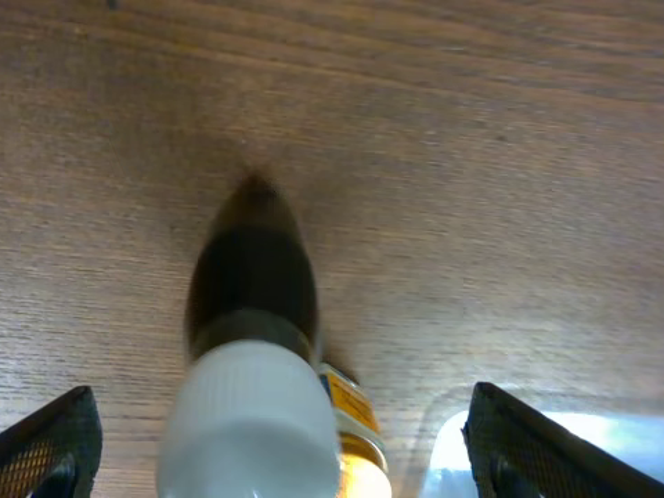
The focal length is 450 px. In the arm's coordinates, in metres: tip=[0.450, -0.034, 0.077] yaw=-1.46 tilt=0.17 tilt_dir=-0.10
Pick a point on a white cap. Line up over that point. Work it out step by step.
White cap: at (251, 437)
Spot straight below the gripper: (277, 274)
Offset right in the picture ~ -0.006 m
Offset up in the picture ~ 0.014 m (measured in the arm's xy plane; from this camera angle, the point appears below the landing spot)
Picture right, in the arm's axes = (cos(yaw), sin(yaw)) = (cos(-1.46), sin(-1.46)) = (0.111, -0.994)
Picture up, in the arm's axes = (-sin(yaw), cos(yaw)) = (0.994, 0.111)
Move = offset right * picture right + offset up * picture up = -0.006 * (0.111, -0.994) + 0.014 * (0.994, 0.111) = (0.013, 0.008) m
New position = tip + move = (0.450, -0.034) + (0.013, 0.008) = (0.463, -0.026) m
Distance to move = sqrt(0.013**2 + 0.008**2) = 0.015 m
Lined up before the move (within 0.02 m)? 0.015 < 0.02, so yes
